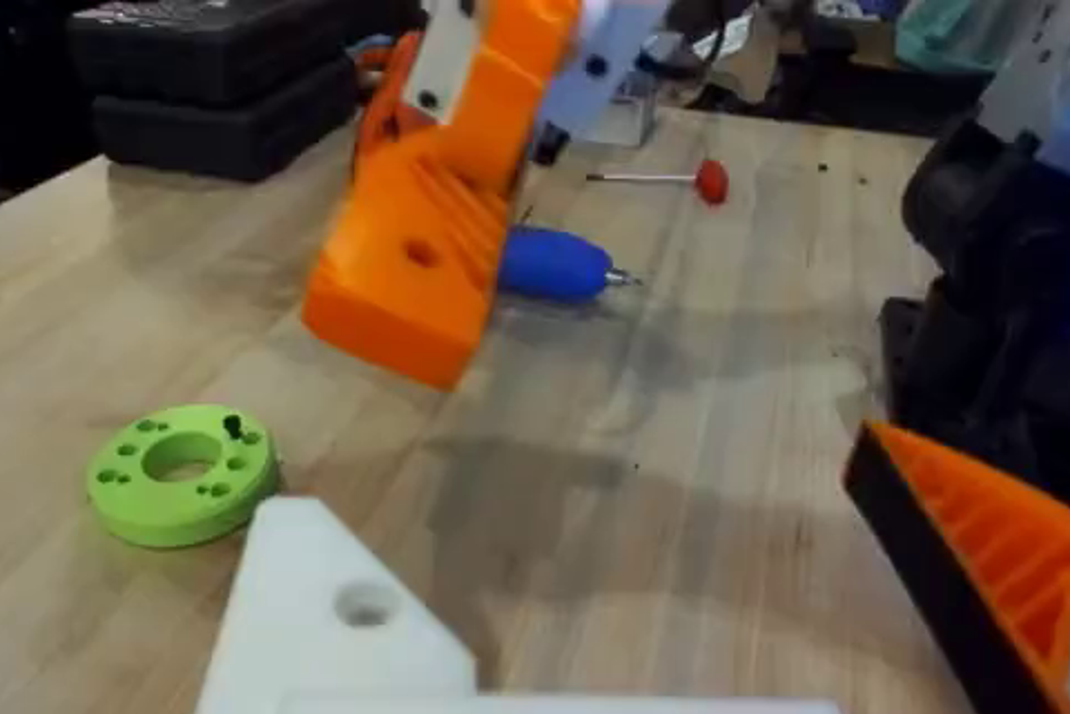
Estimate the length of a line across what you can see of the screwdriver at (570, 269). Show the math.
Physical span ≈ 4.3 cm
Edges: (564, 301), (577, 238)
Span in pixels = √((577 - 564)² + (301 - 238)²) = 64 px
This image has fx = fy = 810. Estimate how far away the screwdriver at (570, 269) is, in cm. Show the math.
Depth = focal length × physical span / span in pixels = 810 × 4.3 / 64 = 54.4 cm
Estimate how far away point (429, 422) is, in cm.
45.8
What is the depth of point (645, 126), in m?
0.819
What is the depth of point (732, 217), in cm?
68.7
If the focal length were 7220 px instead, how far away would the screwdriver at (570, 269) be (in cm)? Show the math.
Depth = focal length × physical span / span in pixels = 7220 × 4.3 / 64 = 485.1 cm
